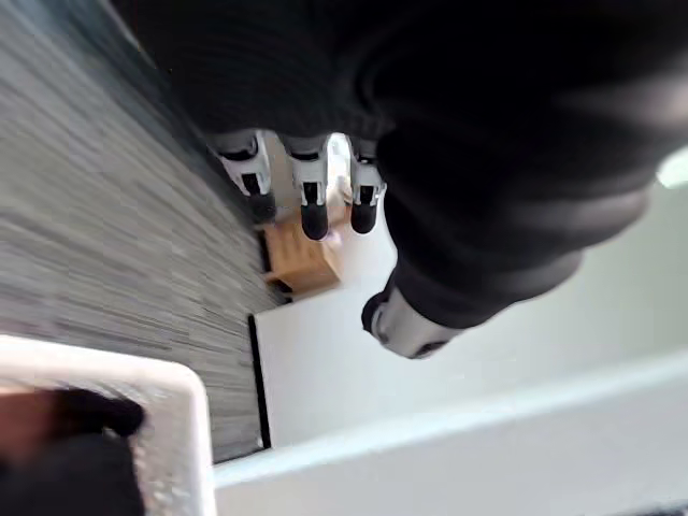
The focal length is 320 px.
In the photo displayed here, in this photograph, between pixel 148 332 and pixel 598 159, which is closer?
pixel 598 159

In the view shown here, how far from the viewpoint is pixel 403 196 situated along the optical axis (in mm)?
68

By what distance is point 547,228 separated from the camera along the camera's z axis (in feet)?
0.21

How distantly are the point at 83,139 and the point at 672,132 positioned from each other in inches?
46.07

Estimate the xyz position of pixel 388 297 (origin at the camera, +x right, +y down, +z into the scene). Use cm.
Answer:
(1.3, 1.1, 12.4)

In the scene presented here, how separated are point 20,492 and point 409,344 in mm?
231

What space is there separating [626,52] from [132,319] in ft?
3.44

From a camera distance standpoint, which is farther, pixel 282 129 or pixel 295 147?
pixel 295 147

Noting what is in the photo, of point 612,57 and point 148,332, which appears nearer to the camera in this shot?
point 612,57

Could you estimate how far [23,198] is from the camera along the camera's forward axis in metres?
0.68

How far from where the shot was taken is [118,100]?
1012mm

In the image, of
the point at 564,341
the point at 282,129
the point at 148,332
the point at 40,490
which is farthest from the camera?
the point at 564,341

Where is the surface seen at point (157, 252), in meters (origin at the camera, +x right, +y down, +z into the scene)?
(-0.615, -0.053, 1.008)

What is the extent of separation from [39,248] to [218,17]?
91.9cm

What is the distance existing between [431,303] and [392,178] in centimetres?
3.8

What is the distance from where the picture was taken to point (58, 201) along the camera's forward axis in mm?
756

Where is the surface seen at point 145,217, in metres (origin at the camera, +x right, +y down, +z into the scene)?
(-0.643, -0.158, 0.995)

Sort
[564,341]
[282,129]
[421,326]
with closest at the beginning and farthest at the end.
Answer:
1. [282,129]
2. [421,326]
3. [564,341]

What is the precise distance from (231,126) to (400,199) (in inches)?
1.78

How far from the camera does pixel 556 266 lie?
0.08 meters

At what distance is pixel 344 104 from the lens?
61mm

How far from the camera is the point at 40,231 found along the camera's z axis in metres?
0.70

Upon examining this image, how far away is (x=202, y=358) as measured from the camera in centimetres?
107.6
